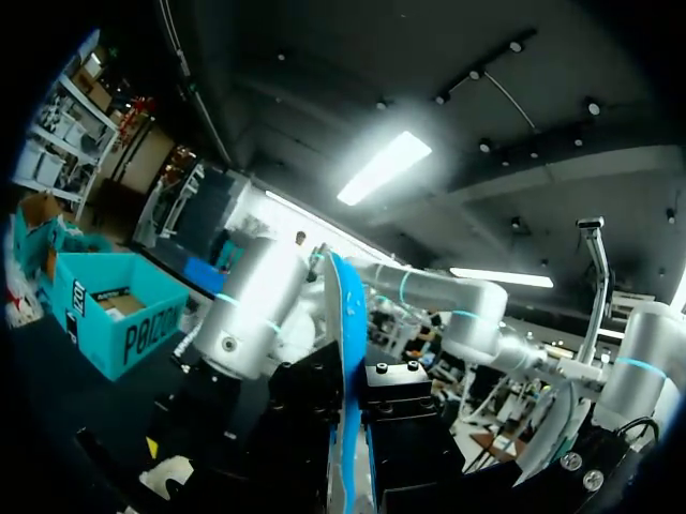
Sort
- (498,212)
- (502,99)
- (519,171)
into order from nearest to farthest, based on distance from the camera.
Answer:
(502,99) < (519,171) < (498,212)

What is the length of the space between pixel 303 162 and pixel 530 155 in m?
2.94

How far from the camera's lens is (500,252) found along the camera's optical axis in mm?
2909

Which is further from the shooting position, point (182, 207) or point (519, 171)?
point (182, 207)

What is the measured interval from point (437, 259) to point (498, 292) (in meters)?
4.12

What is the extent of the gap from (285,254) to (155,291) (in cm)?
60.0

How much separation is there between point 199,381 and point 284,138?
323.2cm

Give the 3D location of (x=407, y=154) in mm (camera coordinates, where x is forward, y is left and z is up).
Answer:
(1541, -446, 821)

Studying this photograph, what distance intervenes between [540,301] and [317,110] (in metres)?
4.89

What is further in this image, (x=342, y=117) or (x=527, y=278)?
(x=527, y=278)

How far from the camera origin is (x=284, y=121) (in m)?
2.38

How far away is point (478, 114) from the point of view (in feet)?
4.27

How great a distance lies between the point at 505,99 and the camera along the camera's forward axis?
102.3 cm

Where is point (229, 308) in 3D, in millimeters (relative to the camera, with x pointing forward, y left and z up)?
(232, 137, -53)

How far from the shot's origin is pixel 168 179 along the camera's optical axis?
9.394 feet

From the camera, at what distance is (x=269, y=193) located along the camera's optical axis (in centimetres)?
411.8

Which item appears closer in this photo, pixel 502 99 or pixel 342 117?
pixel 502 99

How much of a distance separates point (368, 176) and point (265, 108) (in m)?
1.68

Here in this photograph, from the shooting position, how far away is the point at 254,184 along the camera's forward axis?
4.07m

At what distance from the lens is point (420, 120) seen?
5.520 ft

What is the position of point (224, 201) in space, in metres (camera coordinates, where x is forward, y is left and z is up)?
(1.862, 1.177, 0.580)

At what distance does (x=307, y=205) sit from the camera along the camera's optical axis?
13.684 ft

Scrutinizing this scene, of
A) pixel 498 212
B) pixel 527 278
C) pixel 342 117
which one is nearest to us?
pixel 342 117
